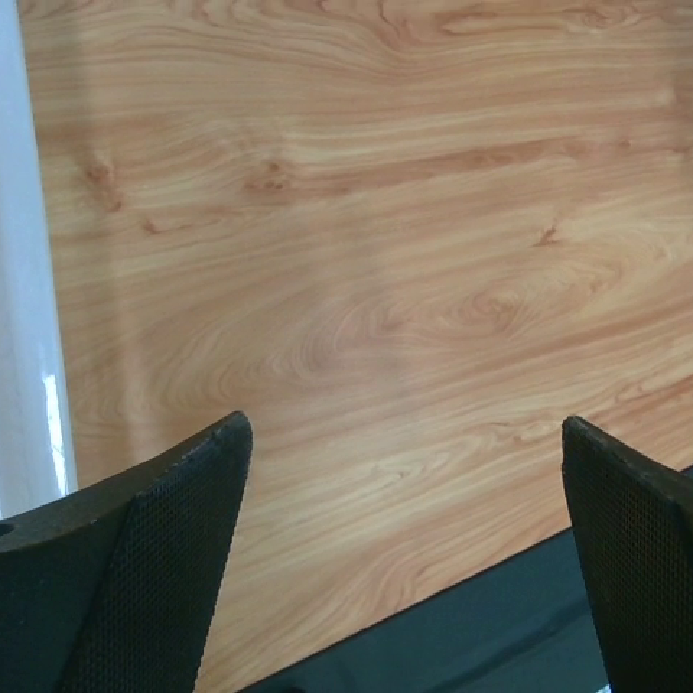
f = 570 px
[INFO] the white basket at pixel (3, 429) depth value: 26.5 cm
[INFO] lateral gap from the jaws to the white basket: Left: 19.3 cm
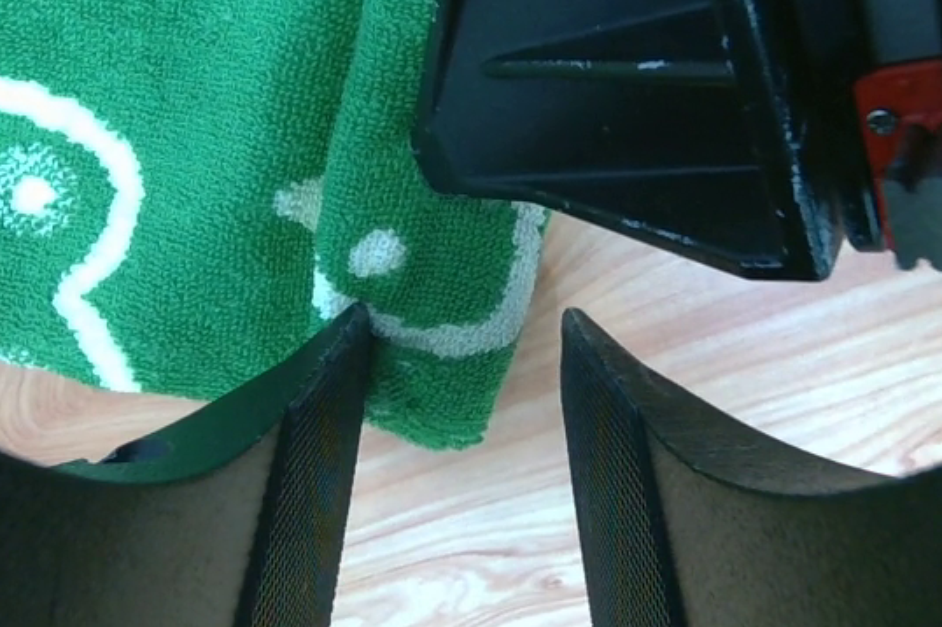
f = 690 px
[INFO] the green cloth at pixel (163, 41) depth value: 13.7 cm
[INFO] lateral gap from the jaws to the green cloth: Left: 6.1 cm
